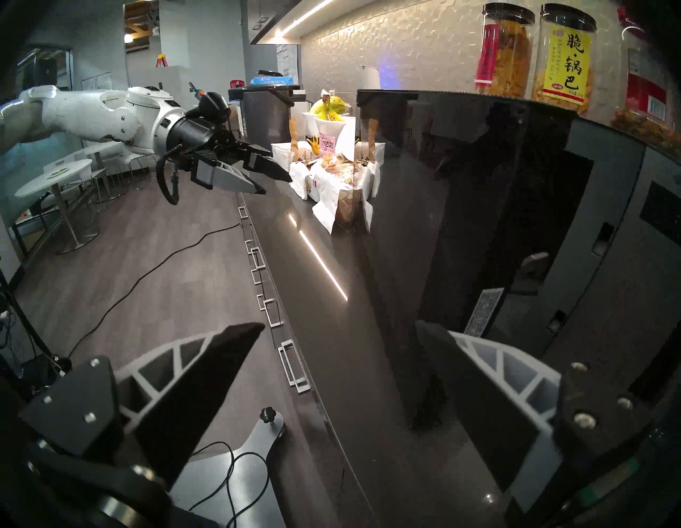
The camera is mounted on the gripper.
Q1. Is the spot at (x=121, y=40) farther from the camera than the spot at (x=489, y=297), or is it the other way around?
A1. The spot at (x=121, y=40).

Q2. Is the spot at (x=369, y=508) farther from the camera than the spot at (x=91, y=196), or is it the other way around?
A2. The spot at (x=91, y=196).

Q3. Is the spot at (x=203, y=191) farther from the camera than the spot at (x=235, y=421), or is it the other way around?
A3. The spot at (x=203, y=191).

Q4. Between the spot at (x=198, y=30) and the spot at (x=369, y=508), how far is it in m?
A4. 5.81 m.

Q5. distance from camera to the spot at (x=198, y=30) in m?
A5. 3.58 m.

